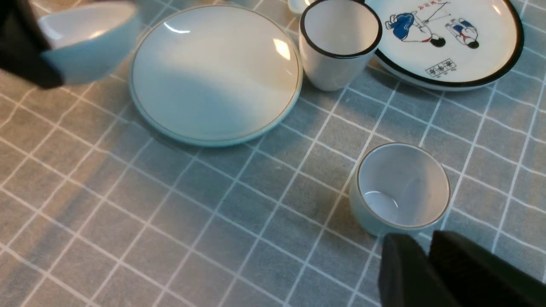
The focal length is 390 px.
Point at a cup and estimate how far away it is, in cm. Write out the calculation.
Position in the image: (340, 24)
Endpoints: (299, 45), (377, 45)
Apparent size = 377 - 299 = 78 px
Real size ≈ 7.3 cm
Distance = focal length · real size / apparent size = 390 · 7.3 / 78 = 36.5 cm
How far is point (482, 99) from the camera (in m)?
0.43
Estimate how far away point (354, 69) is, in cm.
37.3
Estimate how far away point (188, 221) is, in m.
0.36
